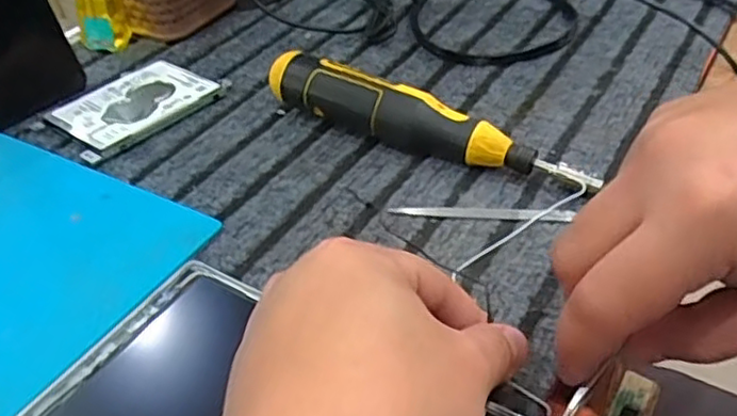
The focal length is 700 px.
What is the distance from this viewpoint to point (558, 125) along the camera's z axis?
0.444 meters

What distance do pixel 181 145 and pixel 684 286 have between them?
320 mm

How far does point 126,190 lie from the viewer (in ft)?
1.344

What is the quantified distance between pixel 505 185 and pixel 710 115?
0.176 metres

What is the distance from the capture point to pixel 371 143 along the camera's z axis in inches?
17.12

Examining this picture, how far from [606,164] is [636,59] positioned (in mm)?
133

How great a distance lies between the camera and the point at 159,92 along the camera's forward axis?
48.5 cm

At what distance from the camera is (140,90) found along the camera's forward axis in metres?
0.485

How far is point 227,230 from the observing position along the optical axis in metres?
0.380

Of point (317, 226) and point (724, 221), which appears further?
point (317, 226)

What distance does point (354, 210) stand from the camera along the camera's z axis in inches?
15.45

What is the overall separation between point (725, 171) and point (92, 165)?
1.146 feet

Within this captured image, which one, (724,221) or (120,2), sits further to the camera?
(120,2)

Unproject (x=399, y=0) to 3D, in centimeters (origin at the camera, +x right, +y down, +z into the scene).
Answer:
(2.6, -17.3, 58.7)

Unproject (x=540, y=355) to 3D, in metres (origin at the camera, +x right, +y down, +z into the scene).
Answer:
(0.077, 0.066, 0.314)

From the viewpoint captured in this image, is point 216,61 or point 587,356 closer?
point 587,356

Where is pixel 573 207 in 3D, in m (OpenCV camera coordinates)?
(0.111, 0.000, 0.380)

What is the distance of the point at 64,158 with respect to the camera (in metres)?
0.431

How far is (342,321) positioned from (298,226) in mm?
182

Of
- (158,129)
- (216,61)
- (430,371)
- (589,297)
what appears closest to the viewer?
(430,371)

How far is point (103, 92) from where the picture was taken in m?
0.479

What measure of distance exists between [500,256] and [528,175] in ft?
0.209

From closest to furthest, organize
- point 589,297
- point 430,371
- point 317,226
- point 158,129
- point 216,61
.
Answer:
1. point 430,371
2. point 589,297
3. point 317,226
4. point 158,129
5. point 216,61
